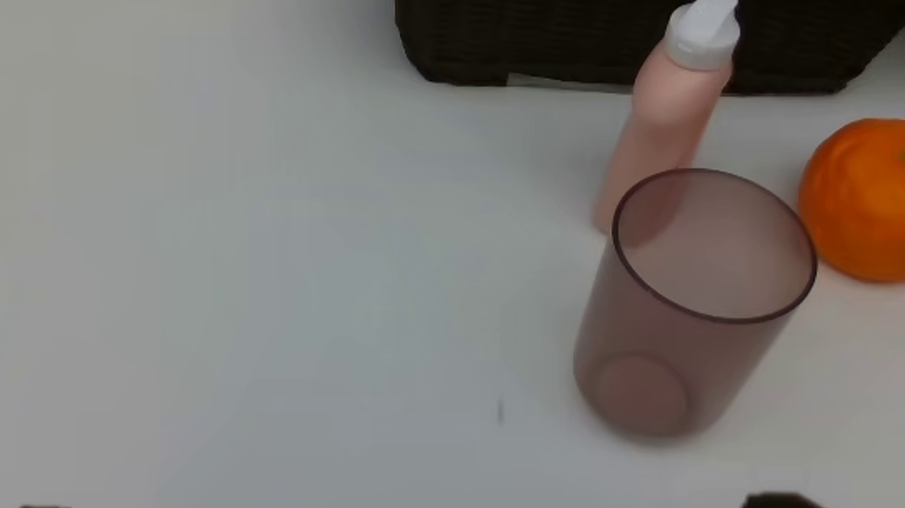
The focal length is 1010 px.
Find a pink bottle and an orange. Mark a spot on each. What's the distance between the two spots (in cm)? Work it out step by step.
Pink bottle: at (684, 75), depth ≈ 40.2 cm
Orange: at (850, 200), depth ≈ 43.5 cm
Gap in the image plane ≈ 9.3 cm
Depth gap = 43.5 − 40.2 = 3.3 cm
Straight-line distance = √(gap in the image plane² + depth gap²) = √(9.3² + 3.3²) = 9.9 cm
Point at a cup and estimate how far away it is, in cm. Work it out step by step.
Location: (707, 270)
Edge pixels: (597, 410), (757, 187)
Apparent size = √((757 − 597)² + (410 − 187)²) = 274 px
True size ≈ 10.6 cm
Depth = focal length × true size ÷ apparent size = 1010 × 10.6 ÷ 274 = 39.1 cm
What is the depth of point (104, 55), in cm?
52.5
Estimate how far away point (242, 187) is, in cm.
48.0
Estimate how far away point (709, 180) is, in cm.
36.6
